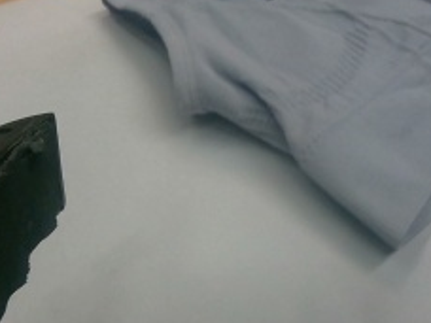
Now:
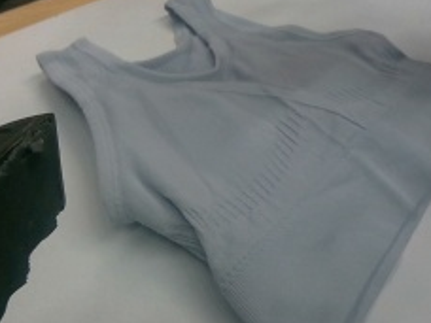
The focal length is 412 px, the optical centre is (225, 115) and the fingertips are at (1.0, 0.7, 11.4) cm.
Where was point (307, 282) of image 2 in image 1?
[387, 161]
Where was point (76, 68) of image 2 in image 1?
out of view
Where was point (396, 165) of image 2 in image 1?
out of view
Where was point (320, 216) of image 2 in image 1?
[395, 110]
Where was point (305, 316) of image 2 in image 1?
[388, 187]
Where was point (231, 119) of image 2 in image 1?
[299, 28]
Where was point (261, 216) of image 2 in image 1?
[336, 103]
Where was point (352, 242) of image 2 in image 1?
[430, 136]
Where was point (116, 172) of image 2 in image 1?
[189, 61]
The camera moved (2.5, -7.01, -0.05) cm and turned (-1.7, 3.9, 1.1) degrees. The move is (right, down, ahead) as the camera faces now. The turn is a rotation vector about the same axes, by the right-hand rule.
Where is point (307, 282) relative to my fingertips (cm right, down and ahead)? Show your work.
Same point in image 1: (387, 161)
Lens distortion: small
Corrected for the turn = (387, 161) rotated by (1.7, -3.9, -1.1) degrees = (356, 145)
Shift in y = 145 - 282 = -137 px
Pixels from centre = 145 - 115 = 30 px
Depth = (focal length * move down - pixels from centre * move ahead) / shift = (412 * (-7.01) - 30 * (-0.05)) / (-137) = (-2888.12 - (-1.5)) / (-137) = -2886.62 / (-137) = 21.1 cm
Right of the camera = (x - centre x) * depth / focal length = (307 - 225) * 21.1 / 412 = 4.2 cm
Down from the camera = (y - centre y) * depth / focal length = (282 - 115) * 21.1 / 412 = 8.6 cm
From the fingertips = (right, down, depth) - fingertips = (4.2, 8.6, 21.1) - (1.0, 0.7, 11.4) = (3.2, 7.9, 9.7) cm
If I closed now, would that point be between the fingertips? no
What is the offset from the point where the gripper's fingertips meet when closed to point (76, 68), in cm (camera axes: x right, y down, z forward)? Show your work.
Same point in image 1: out of view, so can't triangulate
Depth ~ 33.3 cm
Right of the camera = (x - centre x) * depth / focal length = (76 - 225) * 33.3 / 412 = -12.0 cm
Down from the camera = (y - centre y) * depth / focal length = (68 - 115) * 33.3 / 412 = -3.8 cm
From the fingertips = (right, down, depth) - fingertips = (-12.0, -3.8, 33.3) - (1.0, 0.7, 11.4) = (-13.0, -4.5, 21.9) cm
If I closed now, would that point be between the fingertips? no
